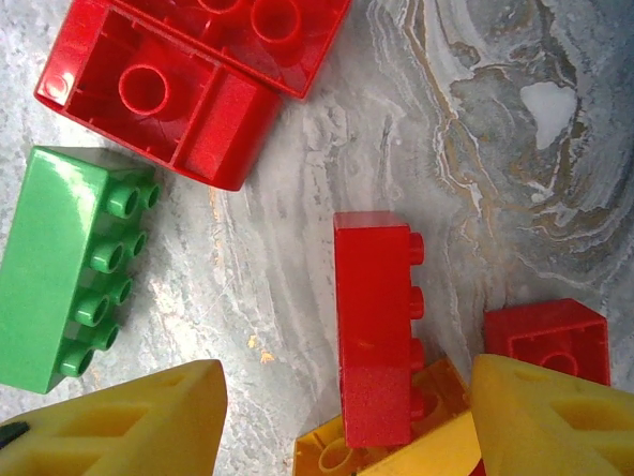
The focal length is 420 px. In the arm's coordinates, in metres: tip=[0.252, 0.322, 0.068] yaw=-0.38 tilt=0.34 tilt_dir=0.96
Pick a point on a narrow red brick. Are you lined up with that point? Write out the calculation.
Narrow red brick: at (375, 315)
Spot straight below the gripper: (342, 341)
Error right in the image ≈ 0.009 m
Error up in the image ≈ 0.007 m
Image right, in the arm's axes = (cos(yaw), sin(yaw)) = (cos(-0.38), sin(-0.38)) = (0.929, -0.371)
Image up, in the arm's axes = (-sin(yaw), cos(yaw)) = (0.371, 0.929)
Move = error right × image right + error up × image up = 0.009 × (0.929, -0.371) + 0.007 × (0.371, 0.929) = (0.011, 0.003) m
Target = tip + move = (0.252, 0.322) + (0.011, 0.003) = (0.263, 0.325) m
Length of the move = √(0.011² + 0.003²) = 0.011 m
Lined up (within 0.02 m)? 0.011 < 0.02, so yes
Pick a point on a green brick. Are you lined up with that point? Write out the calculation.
Green brick: at (70, 272)
Spot straight below the gripper: (342, 341)
Error right in the image ≈ -0.070 m
Error up in the image ≈ 0.022 m
Image right, in the arm's axes = (cos(yaw), sin(yaw)) = (cos(-0.38), sin(-0.38)) = (0.929, -0.371)
Image up, in the arm's axes = (-sin(yaw), cos(yaw)) = (0.371, 0.929)
Move = error right × image right + error up × image up = -0.070 × (0.929, -0.371) + 0.022 × (0.371, 0.929) = (-0.057, 0.046) m
Target = tip + move = (0.252, 0.322) + (-0.057, 0.046) = (0.195, 0.368) m
Length of the move = √((-0.057)² + 0.046²) = 0.073 m
Lined up (within 0.02 m)? 0.073 ≥ 0.02, so no
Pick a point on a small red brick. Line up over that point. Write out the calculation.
Small red brick: at (546, 337)
Spot straight below the gripper: (342, 341)
Error right in the image ≈ 0.064 m
Error up in the image ≈ -0.006 m
Image right, in the arm's axes = (cos(yaw), sin(yaw)) = (cos(-0.38), sin(-0.38)) = (0.929, -0.371)
Image up, in the arm's axes = (-sin(yaw), cos(yaw)) = (0.371, 0.929)
Move = error right × image right + error up × image up = 0.064 × (0.929, -0.371) + (-0.006) × (0.371, 0.929) = (0.057, -0.029) m
Target = tip + move = (0.252, 0.322) + (0.057, -0.029) = (0.309, 0.293) m
Length of the move = √(0.057² + (-0.029)²) = 0.064 m
Lined up before moving (within 0.02 m)? 0.064 ≥ 0.02, so no
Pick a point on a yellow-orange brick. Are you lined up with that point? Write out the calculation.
Yellow-orange brick: at (428, 439)
Spot straight below the gripper: (342, 341)
Error right in the image ≈ 0.024 m
Error up in the image ≈ -0.031 m
Image right, in the arm's axes = (cos(yaw), sin(yaw)) = (cos(-0.38), sin(-0.38)) = (0.929, -0.371)
Image up, in the arm's axes = (-sin(yaw), cos(yaw)) = (0.371, 0.929)
Move = error right × image right + error up × image up = 0.024 × (0.929, -0.371) + (-0.031) × (0.371, 0.929) = (0.011, -0.038) m
Target = tip + move = (0.252, 0.322) + (0.011, -0.038) = (0.263, 0.284) m
Length of the move = √(0.011² + (-0.038)²) = 0.040 m
Lined up (within 0.02 m)? 0.040 ≥ 0.02, so no
